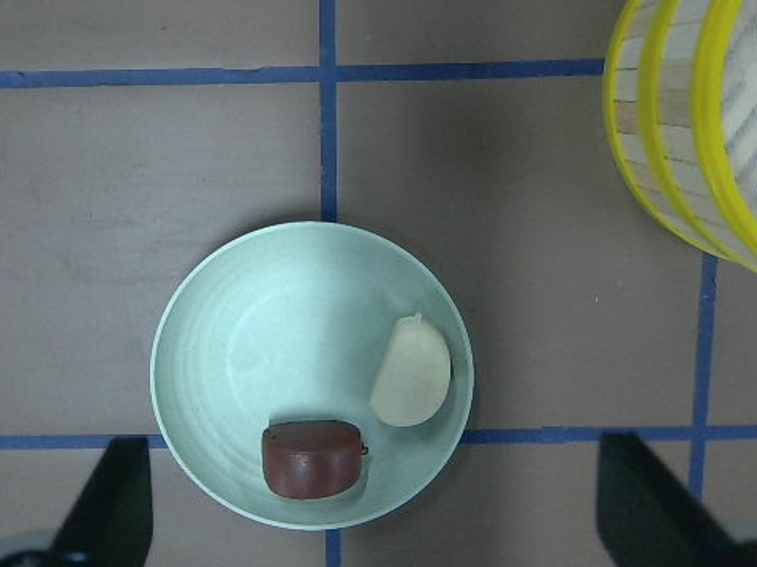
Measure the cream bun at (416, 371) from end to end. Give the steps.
Real size ≈ 6.4 cm
Edge pixels: (397, 426), (432, 326)
Apparent size = √((432 - 397)² + (426 - 326)²) = 106 px
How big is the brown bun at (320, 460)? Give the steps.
Real size ≈ 6.2 cm
Edge pixels: (263, 460), (362, 460)
Apparent size = 362 - 263 = 99 px
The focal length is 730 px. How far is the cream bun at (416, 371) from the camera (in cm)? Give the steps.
Depth = focal length · real size / apparent size = 730 · 6.4 / 106 = 44.1 cm
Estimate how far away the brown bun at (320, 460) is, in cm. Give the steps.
Depth = focal length · real size / apparent size = 730 · 6.2 / 99 = 45.7 cm
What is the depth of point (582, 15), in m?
0.441
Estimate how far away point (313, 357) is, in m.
0.472
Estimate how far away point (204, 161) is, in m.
0.458
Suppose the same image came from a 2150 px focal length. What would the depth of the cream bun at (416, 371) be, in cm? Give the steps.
Depth = focal length · real size / apparent size = 2150 · 6.4 / 106 = 129.8 cm
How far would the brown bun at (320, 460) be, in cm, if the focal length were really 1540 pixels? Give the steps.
Depth = focal length · real size / apparent size = 1540 · 6.2 / 99 = 96.4 cm
